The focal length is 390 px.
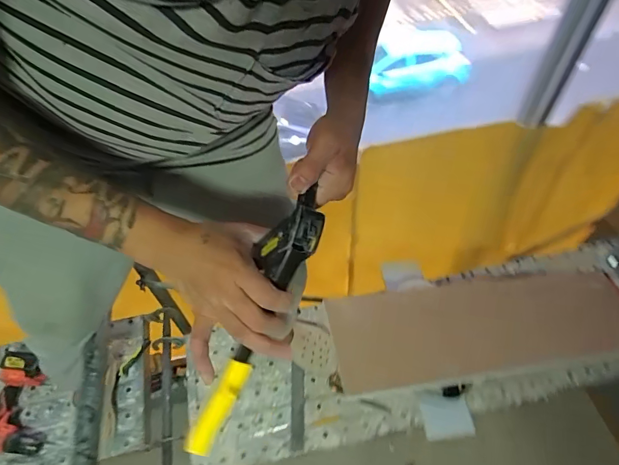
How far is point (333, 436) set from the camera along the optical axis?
0.981 m

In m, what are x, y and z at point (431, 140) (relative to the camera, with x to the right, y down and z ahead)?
(0.457, -0.344, 1.493)

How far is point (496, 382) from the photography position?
105.4 centimetres

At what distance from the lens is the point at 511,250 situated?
75.12 inches

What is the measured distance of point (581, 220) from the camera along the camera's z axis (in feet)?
5.832

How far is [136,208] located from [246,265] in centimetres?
11.6

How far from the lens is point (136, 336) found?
1.152 metres

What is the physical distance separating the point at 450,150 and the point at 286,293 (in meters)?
1.285

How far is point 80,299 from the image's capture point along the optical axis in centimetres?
60.0

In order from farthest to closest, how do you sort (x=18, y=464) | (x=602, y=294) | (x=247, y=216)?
1. (x=602, y=294)
2. (x=18, y=464)
3. (x=247, y=216)

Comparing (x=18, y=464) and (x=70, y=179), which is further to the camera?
(x=18, y=464)

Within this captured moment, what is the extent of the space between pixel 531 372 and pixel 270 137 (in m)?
0.945

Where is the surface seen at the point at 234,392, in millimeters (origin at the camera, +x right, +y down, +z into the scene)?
(-69, 146, 359)

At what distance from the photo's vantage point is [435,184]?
151.1 cm

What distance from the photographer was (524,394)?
102.5 cm

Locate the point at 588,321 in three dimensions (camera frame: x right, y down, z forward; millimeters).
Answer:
(768, 245, 1113)

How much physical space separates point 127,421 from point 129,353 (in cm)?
18.4

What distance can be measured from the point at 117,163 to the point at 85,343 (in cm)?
42.2

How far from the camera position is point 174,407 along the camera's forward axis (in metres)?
1.055

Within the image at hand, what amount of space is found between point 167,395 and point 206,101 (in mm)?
957

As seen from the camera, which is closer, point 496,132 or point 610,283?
point 610,283

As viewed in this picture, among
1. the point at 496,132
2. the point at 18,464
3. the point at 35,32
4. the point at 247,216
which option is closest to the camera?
the point at 35,32

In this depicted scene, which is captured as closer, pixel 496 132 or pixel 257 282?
pixel 257 282
